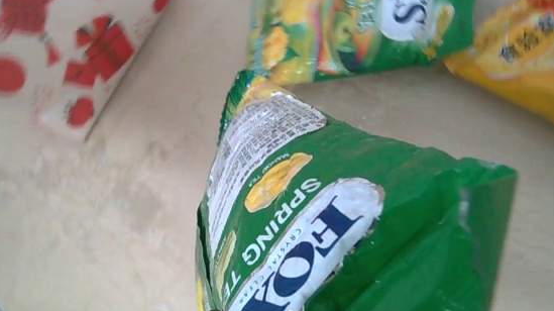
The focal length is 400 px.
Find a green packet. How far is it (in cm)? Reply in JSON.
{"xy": [333, 17], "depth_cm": 27.0}
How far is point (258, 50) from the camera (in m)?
0.299
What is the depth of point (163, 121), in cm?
37.7
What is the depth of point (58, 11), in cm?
33.1
